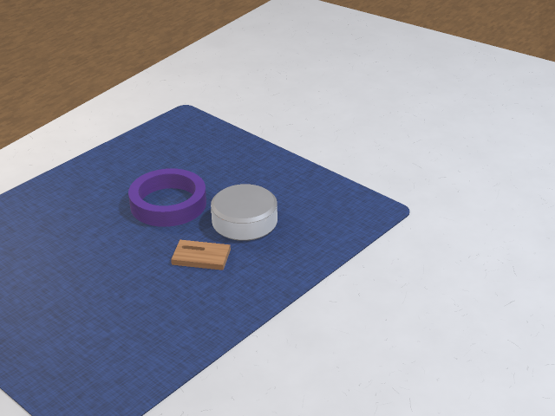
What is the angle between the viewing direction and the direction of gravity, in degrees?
55°
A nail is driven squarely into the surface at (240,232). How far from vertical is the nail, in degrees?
90°
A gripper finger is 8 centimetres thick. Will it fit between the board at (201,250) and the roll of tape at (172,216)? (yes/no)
no
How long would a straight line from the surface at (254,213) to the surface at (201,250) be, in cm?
8 centimetres
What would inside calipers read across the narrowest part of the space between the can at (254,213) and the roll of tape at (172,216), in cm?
2 centimetres
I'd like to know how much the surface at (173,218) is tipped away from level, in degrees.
90°
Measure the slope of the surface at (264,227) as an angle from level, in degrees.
90°
